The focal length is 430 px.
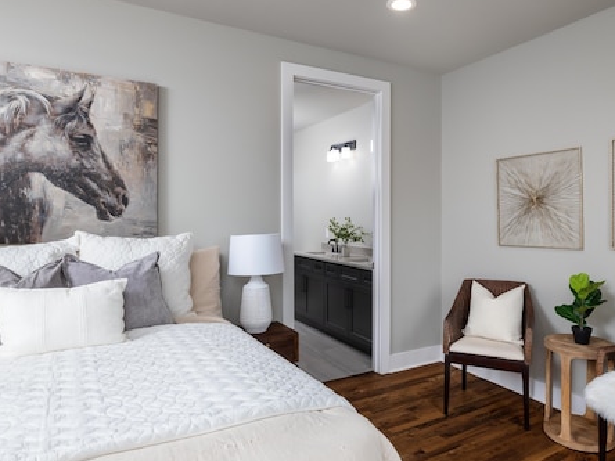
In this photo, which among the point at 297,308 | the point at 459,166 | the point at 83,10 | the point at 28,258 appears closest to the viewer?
the point at 28,258

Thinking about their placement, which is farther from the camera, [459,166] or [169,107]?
[459,166]

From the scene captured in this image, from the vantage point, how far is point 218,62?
2.94 meters

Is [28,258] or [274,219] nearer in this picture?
[28,258]

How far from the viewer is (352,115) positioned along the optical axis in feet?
16.6

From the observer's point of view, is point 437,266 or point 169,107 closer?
point 169,107

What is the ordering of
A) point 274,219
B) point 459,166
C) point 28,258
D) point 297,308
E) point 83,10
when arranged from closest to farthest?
point 28,258 < point 83,10 < point 274,219 < point 459,166 < point 297,308

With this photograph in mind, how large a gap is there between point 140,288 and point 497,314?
7.50 ft

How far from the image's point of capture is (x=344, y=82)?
3356 millimetres

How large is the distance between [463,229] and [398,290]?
78cm

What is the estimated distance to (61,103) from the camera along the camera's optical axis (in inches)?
97.6

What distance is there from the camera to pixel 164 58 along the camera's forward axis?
279 cm

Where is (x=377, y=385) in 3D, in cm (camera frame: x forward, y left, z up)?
(337, -55, -121)

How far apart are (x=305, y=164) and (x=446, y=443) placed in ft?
14.6

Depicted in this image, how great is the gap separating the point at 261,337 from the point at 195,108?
1.54 metres

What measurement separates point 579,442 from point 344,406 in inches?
75.8

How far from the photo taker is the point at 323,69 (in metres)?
3.28

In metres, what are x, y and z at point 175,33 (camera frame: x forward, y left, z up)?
(2.81, 0.84, 1.27)

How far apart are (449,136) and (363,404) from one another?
2.37 m

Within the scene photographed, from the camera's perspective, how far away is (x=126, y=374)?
1.52 m

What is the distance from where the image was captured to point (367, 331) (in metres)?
3.93

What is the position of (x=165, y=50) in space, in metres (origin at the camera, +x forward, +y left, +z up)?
(2.79, 0.90, 1.15)

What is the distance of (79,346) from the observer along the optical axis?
1.83 metres
